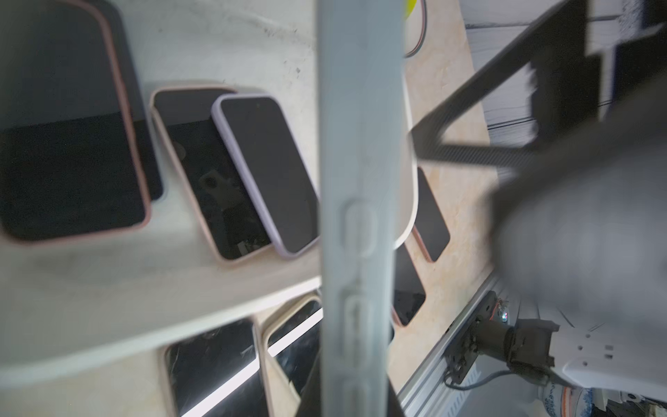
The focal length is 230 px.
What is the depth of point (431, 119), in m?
0.098
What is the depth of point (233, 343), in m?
0.221
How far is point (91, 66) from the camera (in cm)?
16.7
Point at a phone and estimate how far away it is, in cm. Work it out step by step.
Location: (248, 117)
Endpoints: (243, 183), (300, 155)
Span in the image = √((300 − 243)² + (183 − 155)²) = 64 px
Real span ≈ 6.9 cm
Distance = focal length × real span ÷ span in the image = 230 × 6.9 ÷ 64 = 24.8 cm
